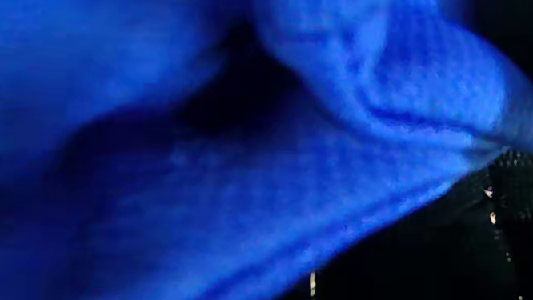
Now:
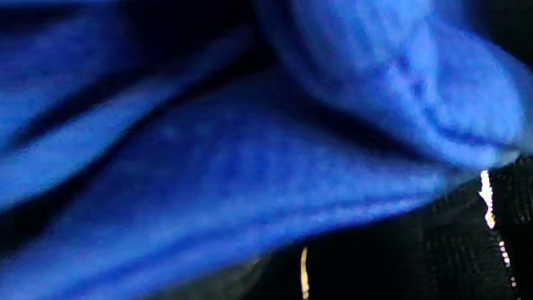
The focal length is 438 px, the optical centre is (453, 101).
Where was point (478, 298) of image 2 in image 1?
on the gripper
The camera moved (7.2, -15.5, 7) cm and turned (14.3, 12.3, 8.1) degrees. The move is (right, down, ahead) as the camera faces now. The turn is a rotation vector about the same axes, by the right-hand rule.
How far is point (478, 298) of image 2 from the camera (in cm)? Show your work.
Match in image 1: it moves with the camera, so can't triangulate
Depth: about 9.1 cm
